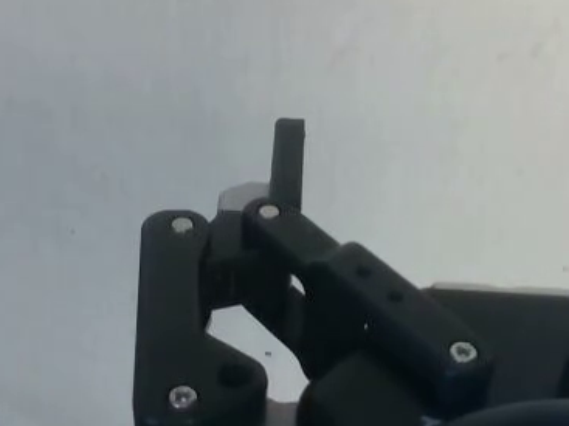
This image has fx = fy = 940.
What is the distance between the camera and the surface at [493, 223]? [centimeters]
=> 54.9 centimeters
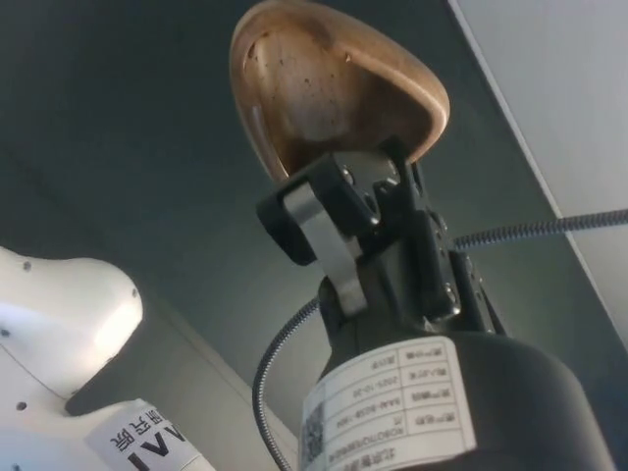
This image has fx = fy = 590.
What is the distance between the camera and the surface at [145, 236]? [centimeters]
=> 95.6 centimeters
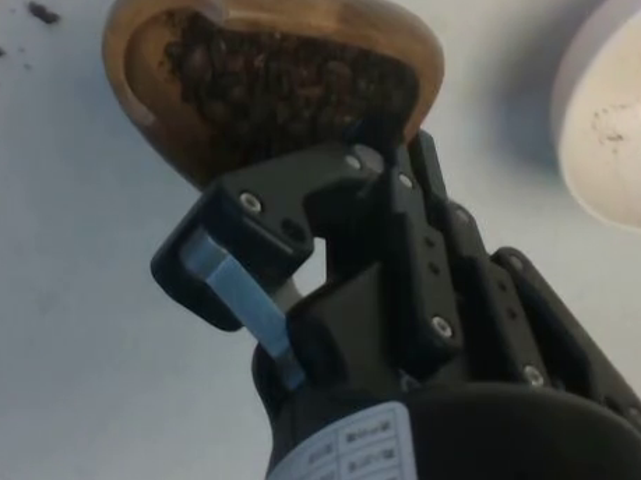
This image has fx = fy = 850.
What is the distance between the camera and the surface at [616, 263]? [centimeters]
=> 46.3 centimeters
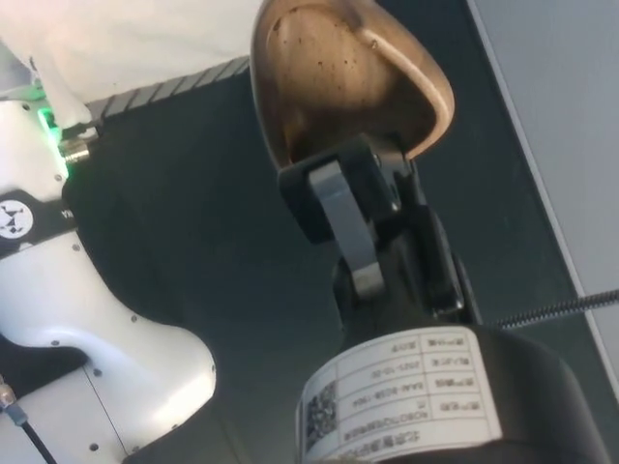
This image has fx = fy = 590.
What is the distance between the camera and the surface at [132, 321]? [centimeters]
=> 64.5 centimeters
